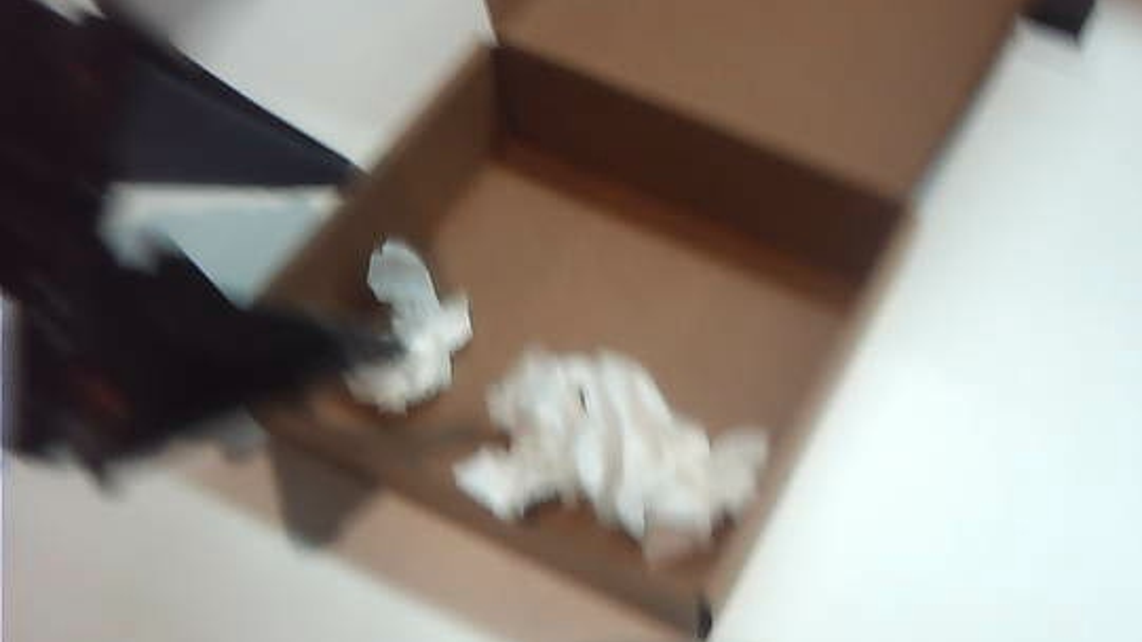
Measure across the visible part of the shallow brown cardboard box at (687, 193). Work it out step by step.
Physical size ~ 20.1 cm
Edge pixels: (455, 78), (874, 286)
Size in the image = sqrt((874 - 455)**2 + (286 - 78)**2) = 468 px
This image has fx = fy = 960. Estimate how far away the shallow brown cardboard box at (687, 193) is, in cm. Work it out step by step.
Depth = focal length * physical size / size in the image = 960 * 20.1 / 468 = 41.2 cm
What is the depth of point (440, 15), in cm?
49.9
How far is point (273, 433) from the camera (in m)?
0.388
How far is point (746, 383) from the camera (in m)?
0.405
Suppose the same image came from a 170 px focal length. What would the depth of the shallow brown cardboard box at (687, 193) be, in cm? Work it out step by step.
Depth = focal length * physical size / size in the image = 170 * 20.1 / 468 = 7.3 cm
